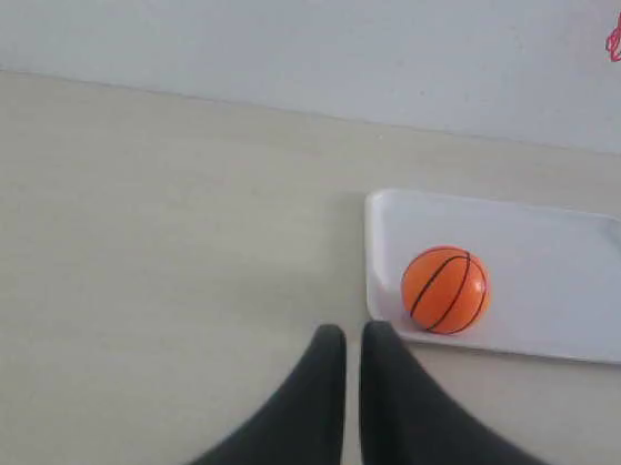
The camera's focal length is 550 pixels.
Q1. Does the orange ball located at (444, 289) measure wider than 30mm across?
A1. Yes.

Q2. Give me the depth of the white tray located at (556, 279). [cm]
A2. Around 45.0cm.

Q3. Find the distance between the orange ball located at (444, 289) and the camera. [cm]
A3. Close to 34.3cm.

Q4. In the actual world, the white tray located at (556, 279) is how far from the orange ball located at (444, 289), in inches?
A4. I get 6.0in.

